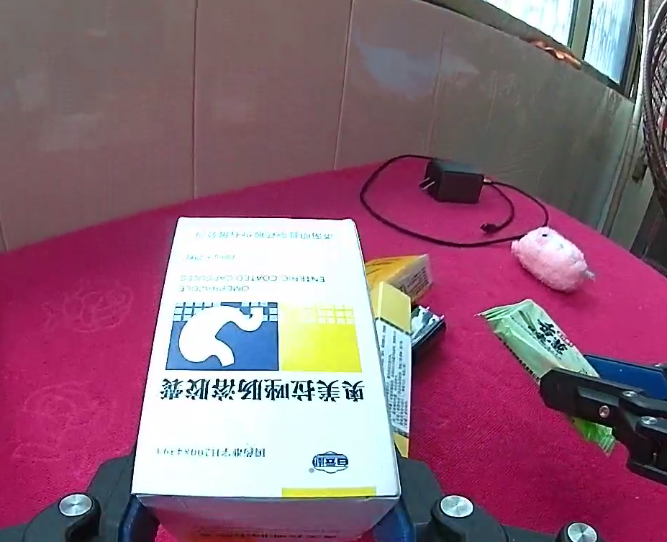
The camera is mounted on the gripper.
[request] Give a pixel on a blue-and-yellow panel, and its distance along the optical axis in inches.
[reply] (266, 341), 3.7 in
